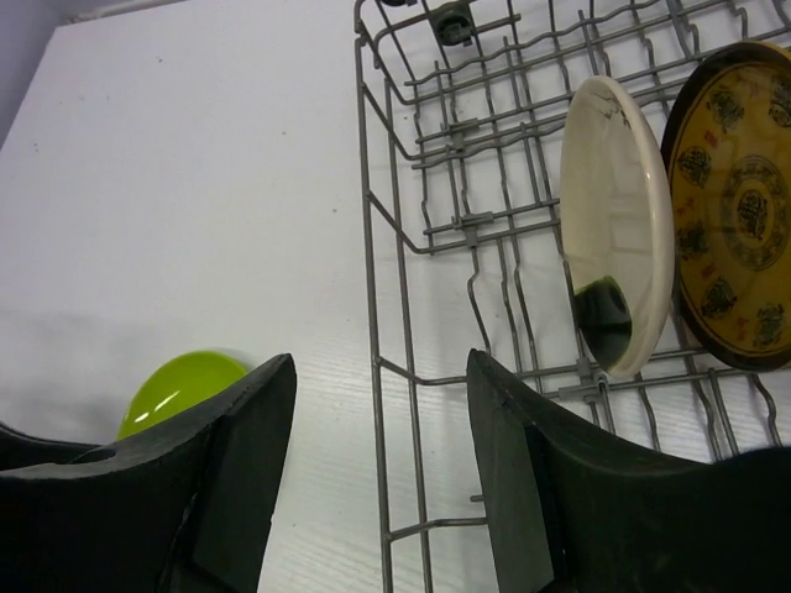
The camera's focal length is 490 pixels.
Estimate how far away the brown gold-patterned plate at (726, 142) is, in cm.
23.3
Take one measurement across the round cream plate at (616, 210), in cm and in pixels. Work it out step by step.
Actual span ≈ 13.4 cm
Edge pixels: (608, 78), (626, 375)
Apparent span = √((626 - 608)² + (375 - 78)²) = 298 px
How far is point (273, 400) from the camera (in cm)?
12.1
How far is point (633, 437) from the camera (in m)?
0.278
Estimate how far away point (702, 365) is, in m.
0.275
